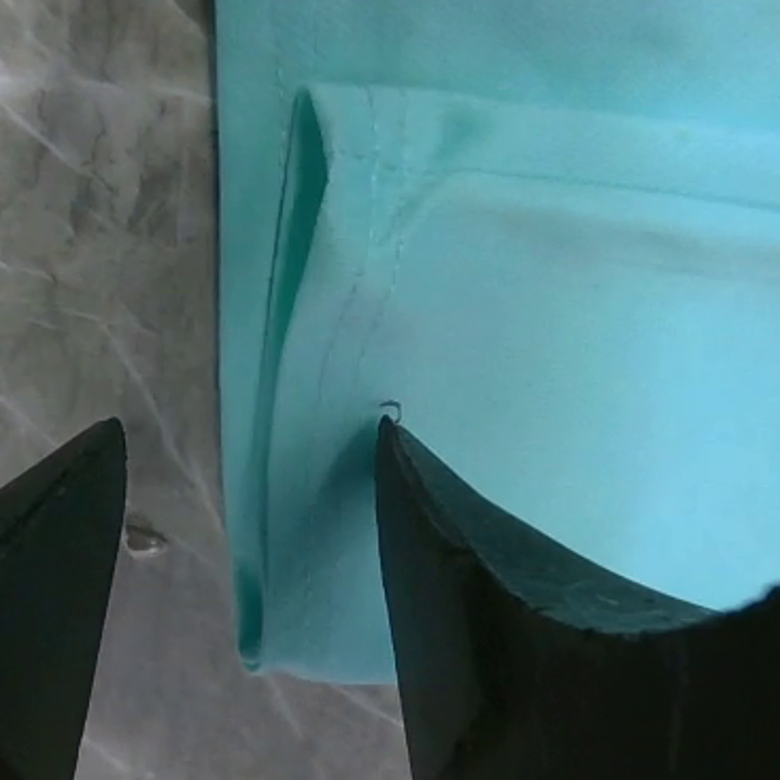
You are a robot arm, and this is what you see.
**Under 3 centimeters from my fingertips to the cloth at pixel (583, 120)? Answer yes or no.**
no

